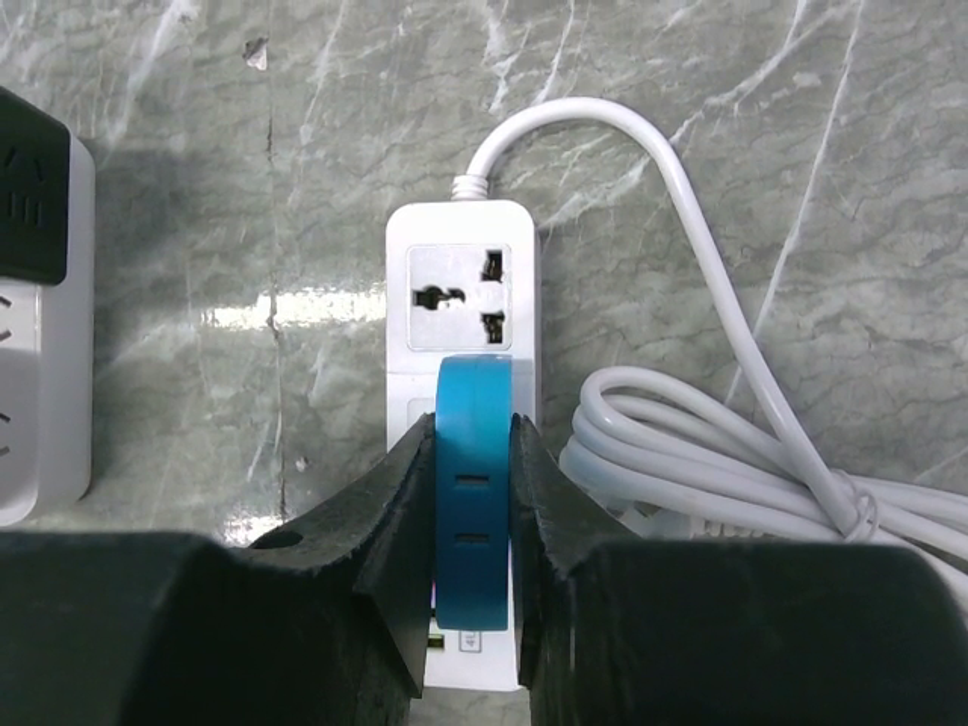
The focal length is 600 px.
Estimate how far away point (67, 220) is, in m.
0.212
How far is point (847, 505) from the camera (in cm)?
17.7
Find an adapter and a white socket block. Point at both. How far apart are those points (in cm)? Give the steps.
Adapter: pixel (46, 165), depth ≈ 19.8 cm
White socket block: pixel (46, 321), depth ≈ 21.4 cm
Offset across the image ≈ 5.3 cm
Depth offset = 21.4 − 19.8 = 1.6 cm
Distance = √(offset across the image² + depth offset²) = √(5.3² + 1.6²) = 5.5 cm
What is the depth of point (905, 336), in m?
0.202
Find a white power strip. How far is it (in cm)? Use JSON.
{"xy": [462, 257], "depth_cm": 19.0}
